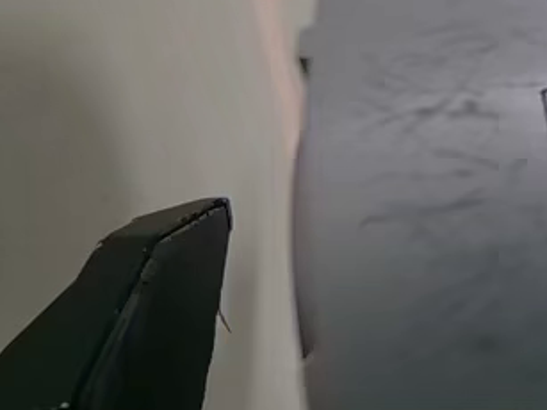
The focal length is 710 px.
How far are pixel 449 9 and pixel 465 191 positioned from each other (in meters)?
0.030

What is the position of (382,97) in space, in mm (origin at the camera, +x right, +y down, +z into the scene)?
(13, -13, 84)

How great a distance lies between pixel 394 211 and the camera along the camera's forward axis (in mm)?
77

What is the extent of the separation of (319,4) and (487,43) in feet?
0.092

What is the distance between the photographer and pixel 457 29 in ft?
0.285

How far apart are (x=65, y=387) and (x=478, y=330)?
3.8cm

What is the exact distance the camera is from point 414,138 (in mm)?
80

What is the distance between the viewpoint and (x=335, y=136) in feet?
0.273

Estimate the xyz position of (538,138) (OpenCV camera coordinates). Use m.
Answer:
(0.029, -0.007, 0.073)

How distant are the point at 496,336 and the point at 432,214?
0.046 ft

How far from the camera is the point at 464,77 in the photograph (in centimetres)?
8.1

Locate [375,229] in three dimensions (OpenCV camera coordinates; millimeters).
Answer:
(11, 3, 77)

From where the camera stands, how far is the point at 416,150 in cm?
7.9

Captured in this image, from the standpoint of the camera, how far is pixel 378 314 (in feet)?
0.235

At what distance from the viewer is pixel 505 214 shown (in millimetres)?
71

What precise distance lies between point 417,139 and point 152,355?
0.037 m

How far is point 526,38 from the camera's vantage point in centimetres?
8.4
